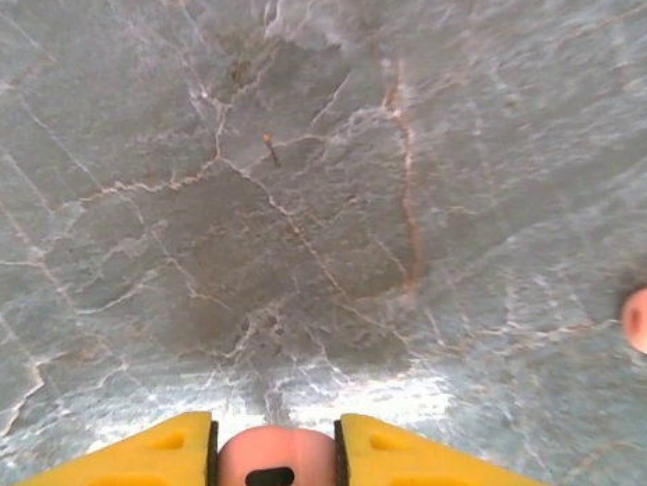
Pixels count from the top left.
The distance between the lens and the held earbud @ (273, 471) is 0.09 m.
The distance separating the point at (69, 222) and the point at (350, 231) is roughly 0.05 m.
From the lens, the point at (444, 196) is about 0.10 m away.
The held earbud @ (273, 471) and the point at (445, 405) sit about 0.04 m from each other.
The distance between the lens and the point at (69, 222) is 0.10 m.
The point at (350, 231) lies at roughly 0.10 m from the camera.
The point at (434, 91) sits 0.10 m from the camera.
